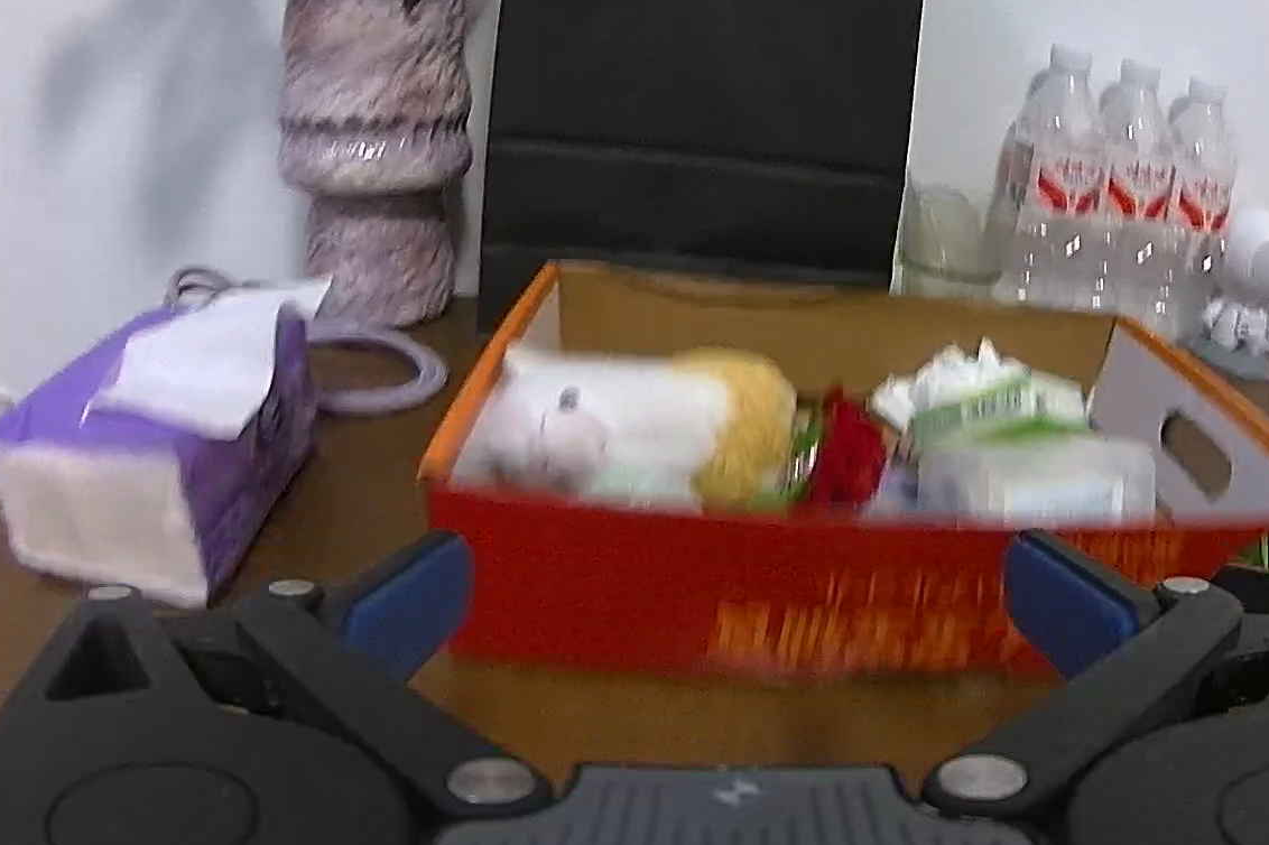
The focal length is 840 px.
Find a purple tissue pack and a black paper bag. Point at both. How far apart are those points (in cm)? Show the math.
Purple tissue pack: at (149, 440), depth ≈ 22.6 cm
Black paper bag: at (711, 58), depth ≈ 47.7 cm
Gap across the image ≈ 26.6 cm
Depth gap = 47.7 - 22.6 = 25.1 cm
Total distance = √(gap across the image² + depth gap²) = √(26.6² + 25.1²) = 36.6 cm
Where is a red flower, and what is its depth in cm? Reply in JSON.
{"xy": [844, 453], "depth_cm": 30.5}
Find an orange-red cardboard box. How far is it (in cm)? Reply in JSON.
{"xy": [857, 599], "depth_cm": 24.2}
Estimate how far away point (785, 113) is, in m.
0.485
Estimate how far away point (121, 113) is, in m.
0.554
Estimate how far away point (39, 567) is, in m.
0.234
